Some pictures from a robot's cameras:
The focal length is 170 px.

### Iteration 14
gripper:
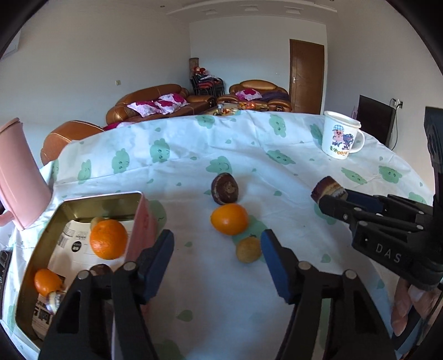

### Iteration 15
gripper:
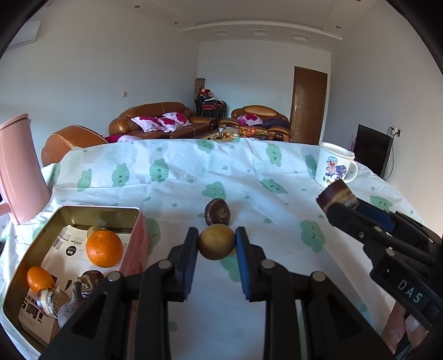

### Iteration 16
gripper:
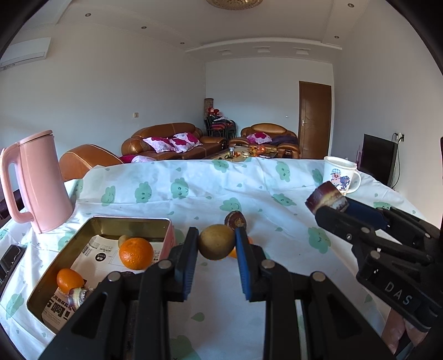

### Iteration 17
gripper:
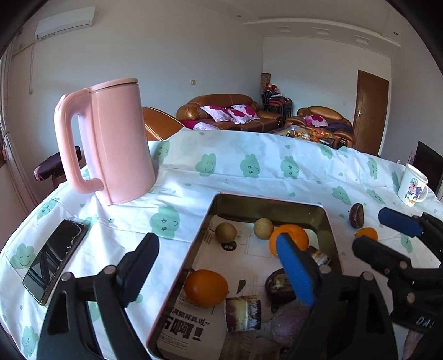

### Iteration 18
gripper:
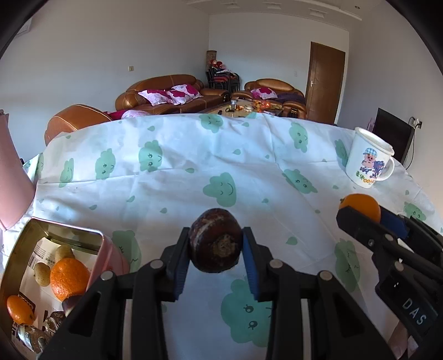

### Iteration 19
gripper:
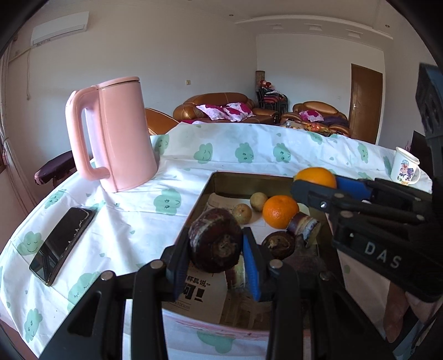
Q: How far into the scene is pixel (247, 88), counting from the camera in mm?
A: 3646 mm.
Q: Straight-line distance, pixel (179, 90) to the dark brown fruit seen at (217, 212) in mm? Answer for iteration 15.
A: 4114 mm.
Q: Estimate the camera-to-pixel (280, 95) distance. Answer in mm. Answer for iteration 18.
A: 2879 mm.
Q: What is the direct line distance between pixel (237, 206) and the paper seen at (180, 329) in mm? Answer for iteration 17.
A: 166 mm.
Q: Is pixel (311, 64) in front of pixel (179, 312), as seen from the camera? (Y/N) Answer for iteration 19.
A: N.
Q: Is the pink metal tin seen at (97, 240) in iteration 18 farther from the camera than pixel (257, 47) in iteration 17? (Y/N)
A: N.
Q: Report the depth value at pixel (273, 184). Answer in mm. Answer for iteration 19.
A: 239 mm.
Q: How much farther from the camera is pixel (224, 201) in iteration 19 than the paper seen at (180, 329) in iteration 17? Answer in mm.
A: 148 mm.
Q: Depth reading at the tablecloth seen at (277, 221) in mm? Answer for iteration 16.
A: 291 mm.
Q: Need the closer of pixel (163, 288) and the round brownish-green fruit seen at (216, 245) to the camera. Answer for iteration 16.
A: Pixel (163, 288).
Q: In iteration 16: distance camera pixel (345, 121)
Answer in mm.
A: 2739 mm.
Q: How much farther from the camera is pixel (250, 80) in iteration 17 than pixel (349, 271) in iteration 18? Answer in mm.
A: 3324 mm.
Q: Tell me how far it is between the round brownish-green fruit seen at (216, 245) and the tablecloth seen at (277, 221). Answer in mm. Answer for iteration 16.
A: 218 mm.
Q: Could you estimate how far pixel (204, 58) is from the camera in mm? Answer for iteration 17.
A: 2362 mm.
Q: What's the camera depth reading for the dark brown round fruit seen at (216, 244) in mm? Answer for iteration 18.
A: 98 mm.
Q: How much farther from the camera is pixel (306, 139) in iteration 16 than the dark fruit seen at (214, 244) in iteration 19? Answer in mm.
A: 3688 mm.
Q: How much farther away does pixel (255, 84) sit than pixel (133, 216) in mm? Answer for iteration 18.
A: 3032 mm.
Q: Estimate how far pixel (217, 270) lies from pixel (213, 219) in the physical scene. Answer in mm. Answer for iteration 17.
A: 78 mm.
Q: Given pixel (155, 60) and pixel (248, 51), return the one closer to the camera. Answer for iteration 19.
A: Pixel (155, 60).
